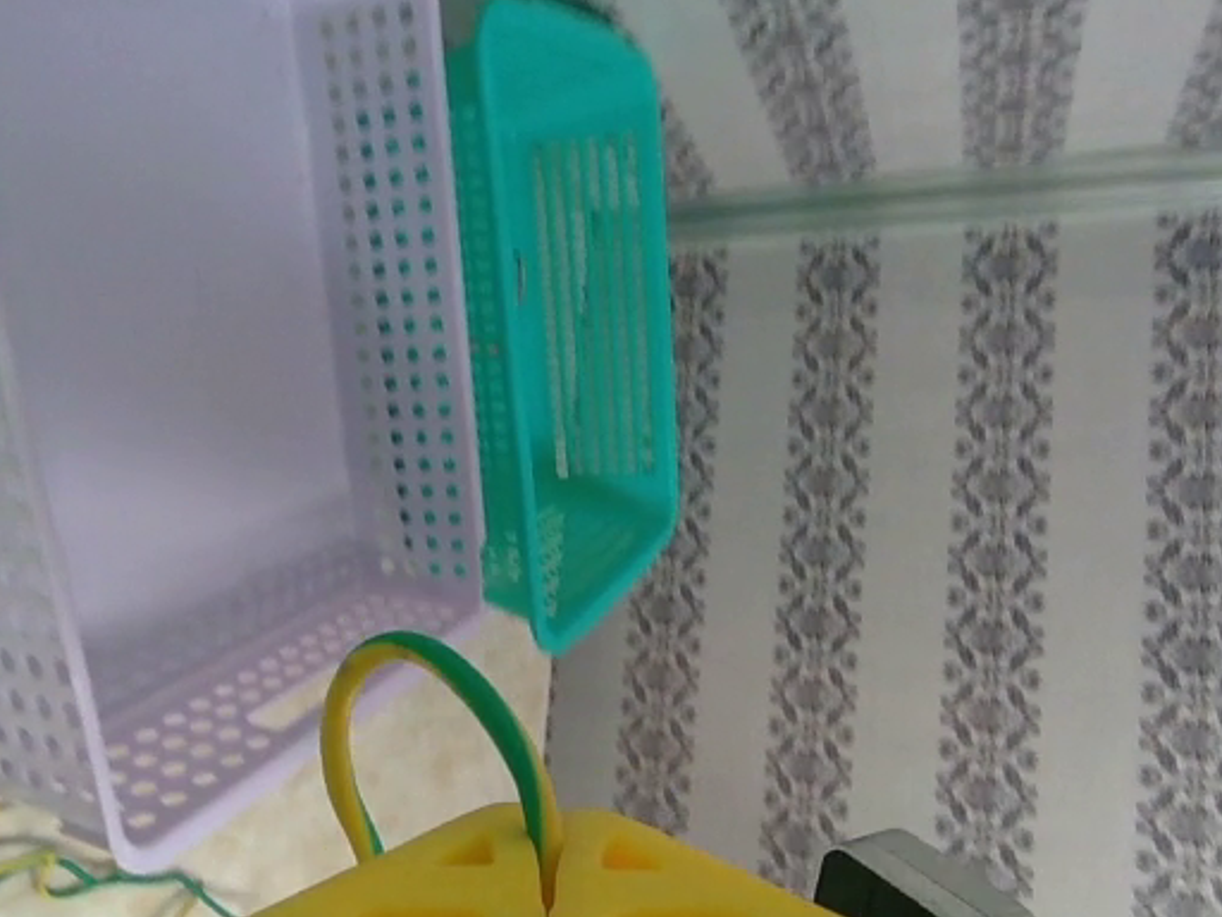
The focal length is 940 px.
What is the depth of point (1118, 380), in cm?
70.9
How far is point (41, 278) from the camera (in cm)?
35.3
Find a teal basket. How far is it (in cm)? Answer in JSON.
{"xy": [552, 94], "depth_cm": 63.9}
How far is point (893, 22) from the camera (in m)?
0.580
